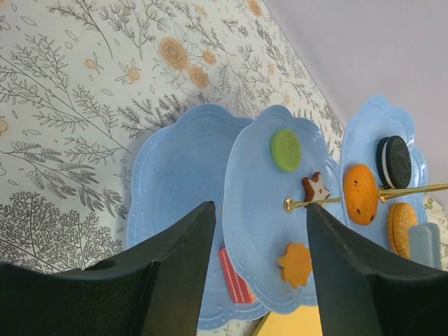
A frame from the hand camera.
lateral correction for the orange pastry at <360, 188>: right
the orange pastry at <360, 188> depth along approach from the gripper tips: 43 mm
